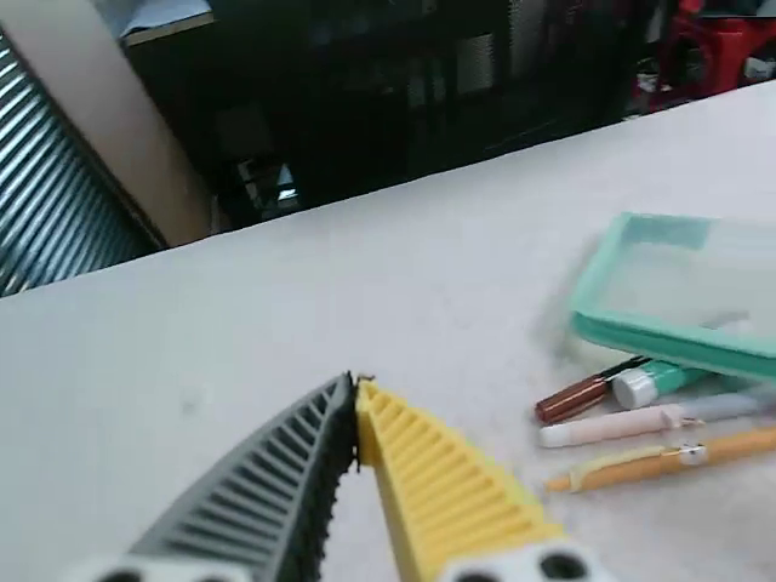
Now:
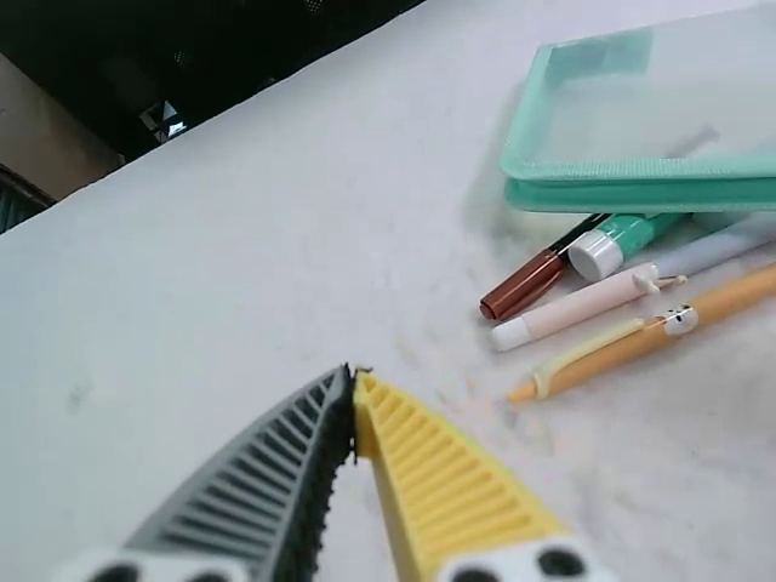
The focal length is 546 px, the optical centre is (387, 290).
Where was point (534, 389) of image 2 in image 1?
[567, 483]
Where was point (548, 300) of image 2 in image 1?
[590, 415]
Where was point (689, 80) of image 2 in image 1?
[736, 265]
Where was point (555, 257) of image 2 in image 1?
[602, 383]
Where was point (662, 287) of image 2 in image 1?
[684, 426]
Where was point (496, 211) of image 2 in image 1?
[559, 335]
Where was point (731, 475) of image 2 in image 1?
out of view
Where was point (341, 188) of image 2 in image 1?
[433, 287]
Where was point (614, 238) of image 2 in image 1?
[652, 378]
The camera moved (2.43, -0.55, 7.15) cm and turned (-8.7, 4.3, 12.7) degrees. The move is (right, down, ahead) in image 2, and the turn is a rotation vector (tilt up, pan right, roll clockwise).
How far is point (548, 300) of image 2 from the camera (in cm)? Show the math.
In image 1: (590, 415)
Lens distortion: small
Corrected for the turn = (590, 415) rotated by (8.7, -4.3, -12.7) degrees = (554, 288)
Shift in y = 288 − 300 = -12 px
Pixels from centre = 288 − 290 = -2 px
Depth = (focal length × move down − pixels from centre × move ahead) / shift = (546 × (-0.55) − (-2) × 7.15) / (-12) = (-300.3 − (-14.3)) / (-12) = -286 / (-12) = 23.8 cm
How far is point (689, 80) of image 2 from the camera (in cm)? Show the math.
In image 1: (736, 265)
Lens distortion: small
Corrected for the turn = (736, 265) rotated by (8.7, -4.3, -12.7) degrees = (667, 113)
Shift in y = 113 − 80 = 33 px
Pixels from centre = 113 − 290 = -177 px
Depth = (focal length × move down − pixels from centre × move ahead) / shift = (546 × (-0.55) − (-177) × 7.15) / 33 = (-300.3 − (-1265.55)) / 33 = 965.25 / 33 = 29.2 cm
